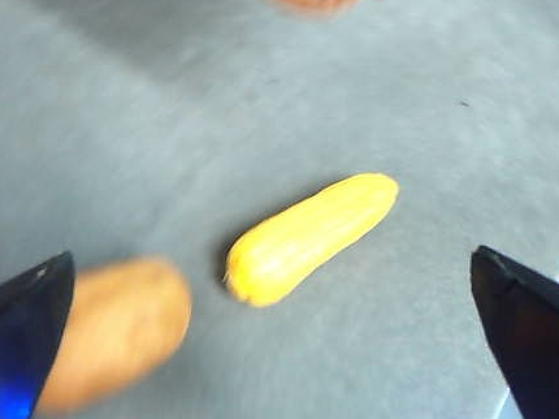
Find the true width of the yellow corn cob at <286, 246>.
3.9 cm.
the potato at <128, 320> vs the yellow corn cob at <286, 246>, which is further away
The yellow corn cob.
